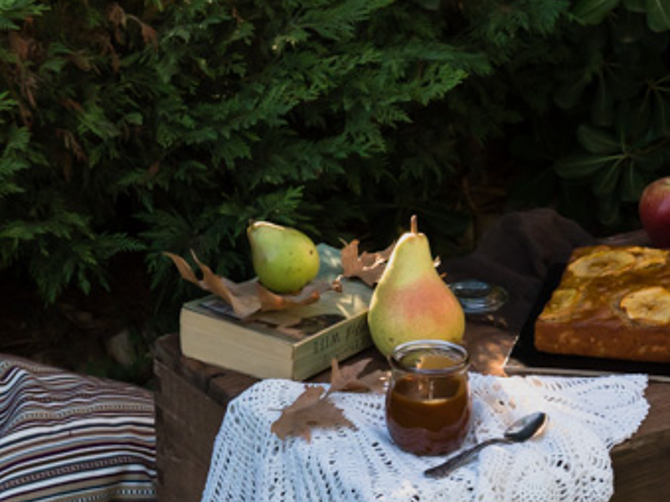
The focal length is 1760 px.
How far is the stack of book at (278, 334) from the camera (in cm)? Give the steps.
Edges: (180, 345), (368, 328)
Actual size parallel to the image plane ≈ 33.4 cm
Apparent size = sqrt((368 - 180)^2 + (345 - 328)^2) = 189 px
Distance = focal length * actual size / apparent size = 1760 * 33.4 / 189 = 311.0 cm
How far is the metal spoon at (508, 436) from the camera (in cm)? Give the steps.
Edges: (430, 478), (547, 417)
Actual size parallel to the image plane ≈ 21.7 cm
Apparent size = sqrt((547 - 430)^2 + (478 - 417)^2) = 132 px
Distance = focal length * actual size / apparent size = 1760 * 21.7 / 132 = 289.3 cm
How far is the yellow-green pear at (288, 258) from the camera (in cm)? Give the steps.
Edges: (281, 225), (281, 294)
Actual size parallel to the image plane ≈ 12.3 cm
Apparent size = 294 - 225 = 69 px
Distance = focal length * actual size / apparent size = 1760 * 12.3 / 69 = 313.7 cm
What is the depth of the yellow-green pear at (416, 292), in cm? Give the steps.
Edges: (416, 228), (416, 340)
Actual size parallel to the image plane ≈ 19.7 cm
Apparent size = 340 - 228 = 112 px
Distance = focal length * actual size / apparent size = 1760 * 19.7 / 112 = 309.6 cm
